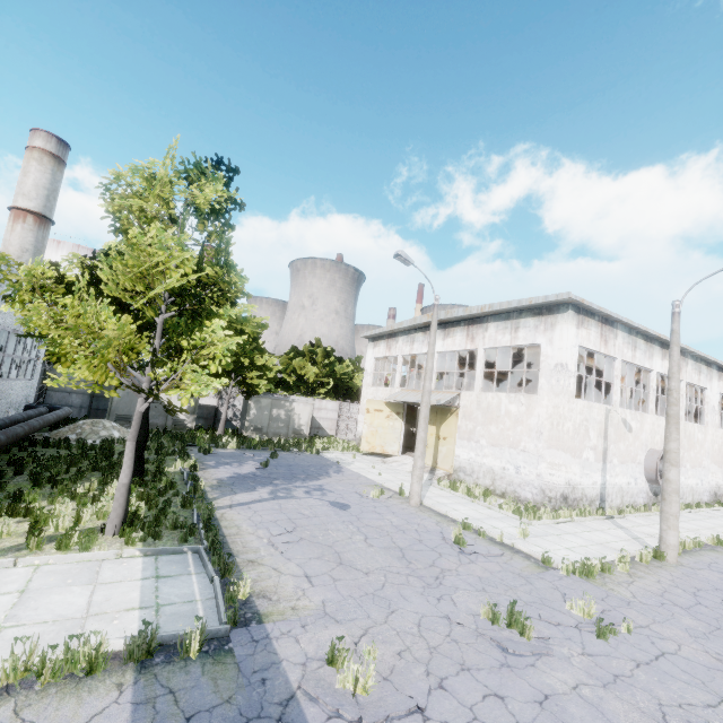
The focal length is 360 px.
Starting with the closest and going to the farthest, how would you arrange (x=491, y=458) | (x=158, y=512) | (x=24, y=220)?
(x=158, y=512) < (x=491, y=458) < (x=24, y=220)

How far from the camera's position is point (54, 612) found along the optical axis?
564 cm

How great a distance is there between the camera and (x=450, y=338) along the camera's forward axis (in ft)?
78.6

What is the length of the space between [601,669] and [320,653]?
15.5 feet

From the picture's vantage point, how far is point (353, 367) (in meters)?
39.0

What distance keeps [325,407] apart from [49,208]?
6372 centimetres

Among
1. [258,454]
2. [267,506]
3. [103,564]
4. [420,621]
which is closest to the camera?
[420,621]

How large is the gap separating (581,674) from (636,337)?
1994 cm

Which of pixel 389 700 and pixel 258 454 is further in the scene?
pixel 258 454

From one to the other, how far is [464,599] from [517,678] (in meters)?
2.12

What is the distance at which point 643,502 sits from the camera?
20.2 metres

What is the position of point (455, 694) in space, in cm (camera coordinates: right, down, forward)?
(133, 469, 509)

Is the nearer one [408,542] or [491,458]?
[408,542]

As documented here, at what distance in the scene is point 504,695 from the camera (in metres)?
5.19

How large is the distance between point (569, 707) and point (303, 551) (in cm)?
594

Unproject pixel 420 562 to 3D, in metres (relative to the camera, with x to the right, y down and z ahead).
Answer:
(1.54, 5.21, 9.40)

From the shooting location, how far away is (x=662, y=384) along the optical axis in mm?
28188

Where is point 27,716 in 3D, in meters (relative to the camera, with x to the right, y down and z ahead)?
(-3.67, 3.90, 3.97)

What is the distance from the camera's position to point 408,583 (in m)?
8.15

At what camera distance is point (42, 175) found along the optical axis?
198ft

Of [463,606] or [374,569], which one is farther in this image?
[374,569]

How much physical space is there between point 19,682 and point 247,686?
2694 mm

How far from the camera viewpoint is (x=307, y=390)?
35219 millimetres
